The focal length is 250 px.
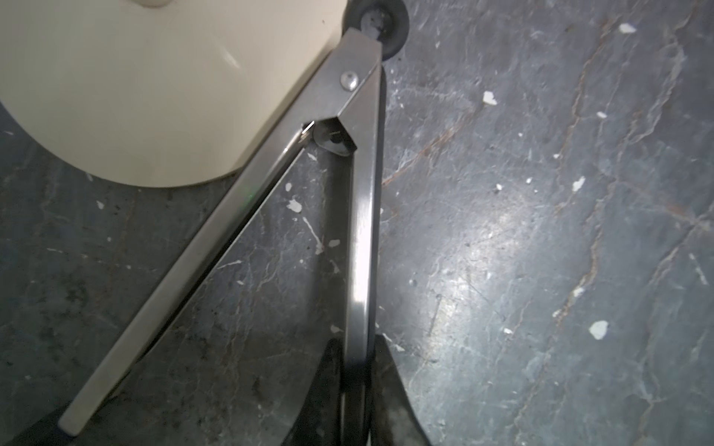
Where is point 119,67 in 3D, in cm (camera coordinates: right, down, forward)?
(-8.5, -4.8, 8.9)

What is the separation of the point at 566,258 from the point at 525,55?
2.94 inches

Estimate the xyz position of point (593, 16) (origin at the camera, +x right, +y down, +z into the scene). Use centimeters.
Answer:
(9.1, -7.0, 9.5)

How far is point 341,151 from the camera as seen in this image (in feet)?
0.306

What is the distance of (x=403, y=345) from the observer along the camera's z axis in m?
0.097

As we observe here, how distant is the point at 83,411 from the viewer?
0.306 feet

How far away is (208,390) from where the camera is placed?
3.76 inches

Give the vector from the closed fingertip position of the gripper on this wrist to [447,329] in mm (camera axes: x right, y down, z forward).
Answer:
(35, -8, 2)

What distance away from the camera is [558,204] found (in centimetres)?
9.7

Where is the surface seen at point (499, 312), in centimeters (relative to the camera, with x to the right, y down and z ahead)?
(5.6, 3.6, 9.7)

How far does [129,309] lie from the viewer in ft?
0.309

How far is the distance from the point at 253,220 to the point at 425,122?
74 mm

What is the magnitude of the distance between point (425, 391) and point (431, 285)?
0.128ft

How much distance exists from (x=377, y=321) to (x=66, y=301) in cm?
11.8

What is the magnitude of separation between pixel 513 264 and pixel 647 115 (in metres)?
0.075

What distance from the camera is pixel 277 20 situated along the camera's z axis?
0.297 ft

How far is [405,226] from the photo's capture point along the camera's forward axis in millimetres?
96

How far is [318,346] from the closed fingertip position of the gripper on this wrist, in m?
0.015

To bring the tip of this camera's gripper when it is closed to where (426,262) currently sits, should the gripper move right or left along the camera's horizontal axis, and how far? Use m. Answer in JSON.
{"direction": "right", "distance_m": 0.027}

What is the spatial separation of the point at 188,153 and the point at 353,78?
2.54 inches

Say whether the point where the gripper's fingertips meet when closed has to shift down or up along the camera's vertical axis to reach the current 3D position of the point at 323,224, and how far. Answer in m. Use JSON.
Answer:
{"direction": "up", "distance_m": 0.046}

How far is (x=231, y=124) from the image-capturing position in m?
0.091
